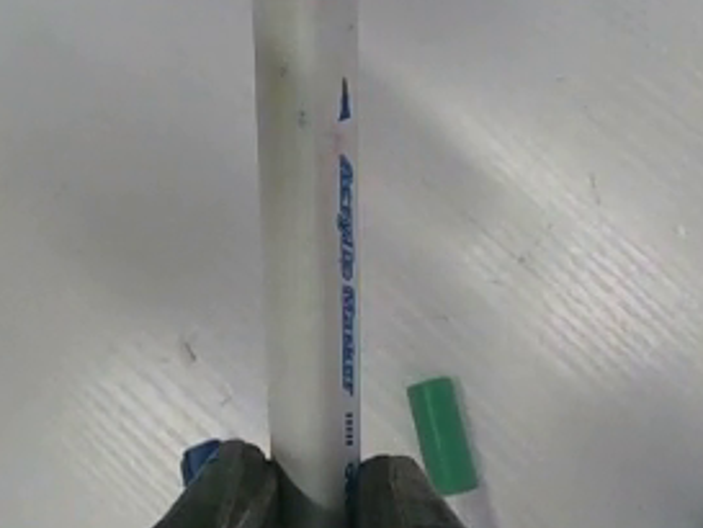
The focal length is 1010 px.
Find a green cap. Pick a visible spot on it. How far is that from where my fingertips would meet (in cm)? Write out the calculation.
Where the fingertips would meet: pixel (319, 474), depth ≈ 14.9 cm
Green cap: pixel (436, 413), depth ≈ 26.6 cm
Ahead = object depth - fingertip depth = 26.6 - 14.9 = 11.7 cm
Right of the fingertips ≈ 2.9 cm
Down from the fingertips ≈ -0.1 cm
Total distance = sqrt(ahead^2 + right^2 + down^2) = sqrt(11.7^2 + 2.9^2 + (-0.1)^2) = 12.1 cm
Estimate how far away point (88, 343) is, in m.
0.299
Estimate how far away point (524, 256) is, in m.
0.268
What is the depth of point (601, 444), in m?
0.260
